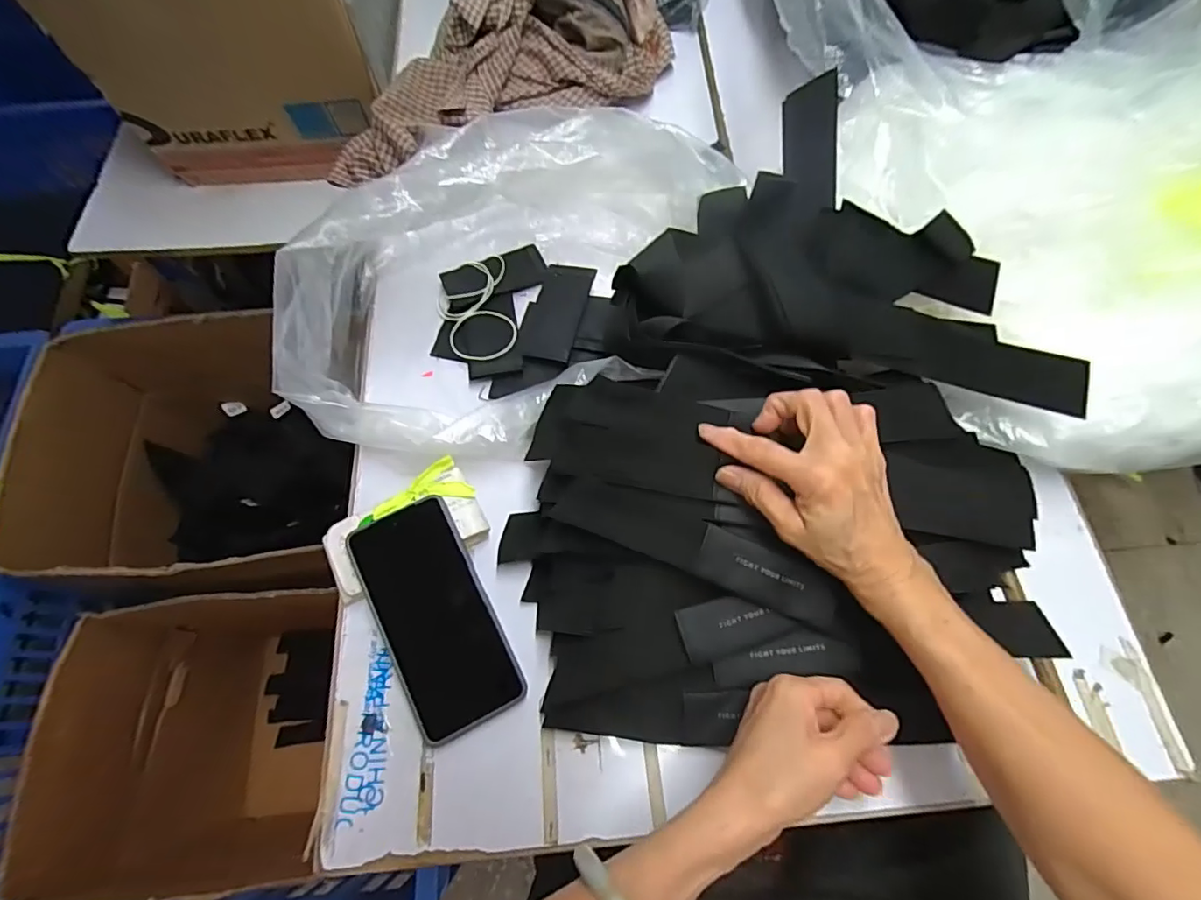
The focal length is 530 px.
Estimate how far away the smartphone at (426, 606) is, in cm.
39.0
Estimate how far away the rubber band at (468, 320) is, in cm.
50.1
